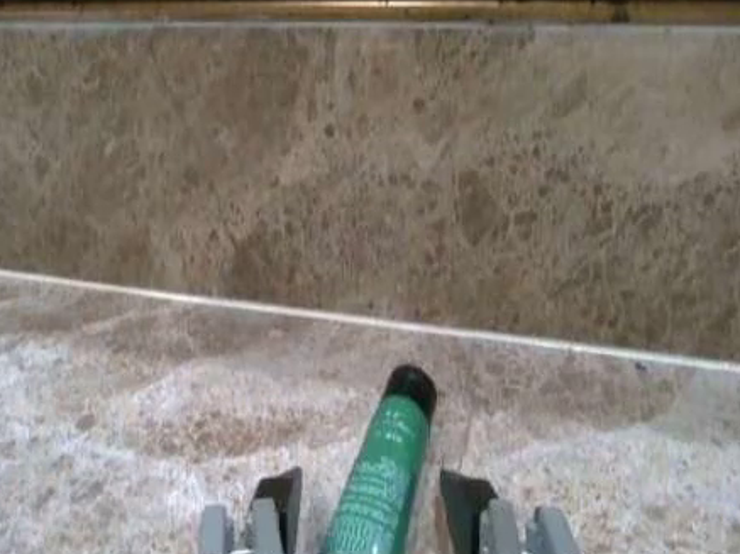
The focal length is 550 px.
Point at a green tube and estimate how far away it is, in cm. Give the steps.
Pixel: (368, 527)
Edge pixels: (357, 459), (419, 472)
Size in pixels = √((419 − 357)² + (472 − 459)²) = 63 px
Physical size ≈ 2.5 cm
Distance = focal length × physical size ÷ size in pixels = 550 × 2.5 ÷ 63 = 21.8 cm
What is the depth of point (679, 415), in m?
0.253
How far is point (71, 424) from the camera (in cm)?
27.1
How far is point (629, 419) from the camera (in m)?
0.253
